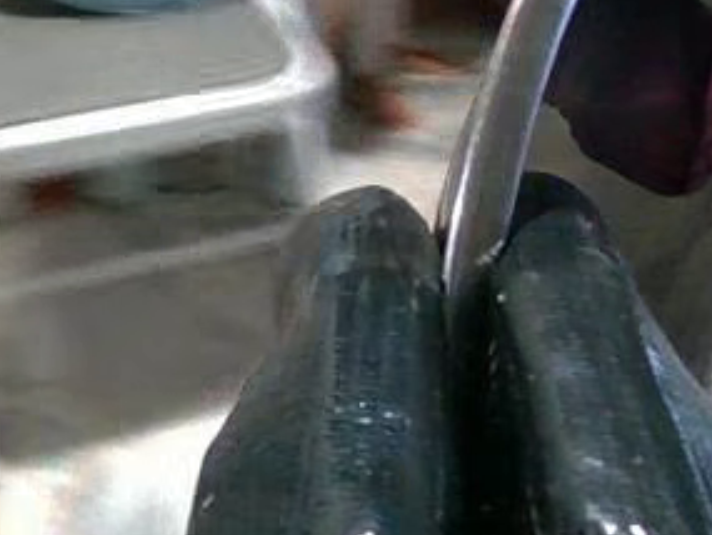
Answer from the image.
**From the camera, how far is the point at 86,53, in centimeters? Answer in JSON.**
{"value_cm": 90.6}

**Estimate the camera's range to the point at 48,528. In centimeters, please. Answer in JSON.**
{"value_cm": 99.7}

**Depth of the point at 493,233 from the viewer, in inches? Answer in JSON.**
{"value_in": 3.2}

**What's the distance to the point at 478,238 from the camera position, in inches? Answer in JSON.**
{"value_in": 3.2}

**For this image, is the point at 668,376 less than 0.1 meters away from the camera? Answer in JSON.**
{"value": true}

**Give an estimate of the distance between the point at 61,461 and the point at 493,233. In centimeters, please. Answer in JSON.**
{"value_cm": 104.2}

